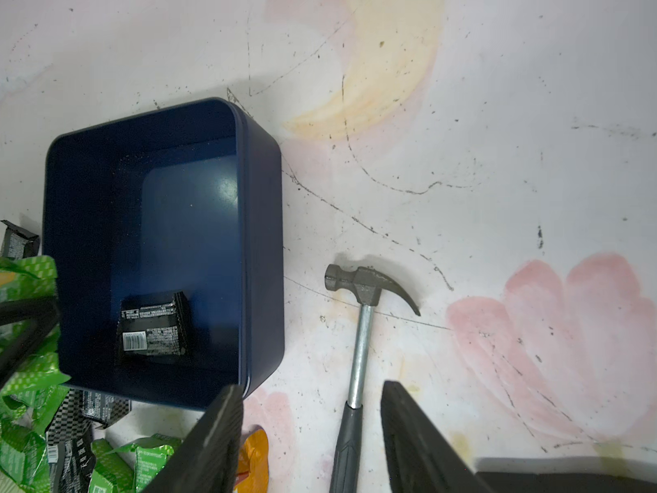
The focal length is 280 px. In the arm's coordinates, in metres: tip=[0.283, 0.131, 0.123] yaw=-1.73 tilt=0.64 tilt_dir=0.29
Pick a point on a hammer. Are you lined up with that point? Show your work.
Hammer: at (363, 341)
Going straight down, the gripper lands at: (355, 337)
Gap right in the picture ≈ 0.005 m
Gap up in the picture ≈ -0.002 m
Picture right, in the arm's axes = (cos(yaw), sin(yaw)) = (cos(-1.73), sin(-1.73)) = (-0.159, -0.987)
Picture up, in the arm's axes = (-sin(yaw), cos(yaw)) = (0.987, -0.159)
Move = gap right × picture right + gap up × picture up = 0.005 × (-0.159, -0.987) + (-0.002) × (0.987, -0.159) = (-0.003, -0.005) m
Goal = tip + move = (0.283, 0.131) + (-0.003, -0.005) = (0.280, 0.126) m
Distance to move = √((-0.003)² + (-0.005)²) = 0.006 m
Lined up (within 0.02 m)? 0.006 < 0.02, so yes
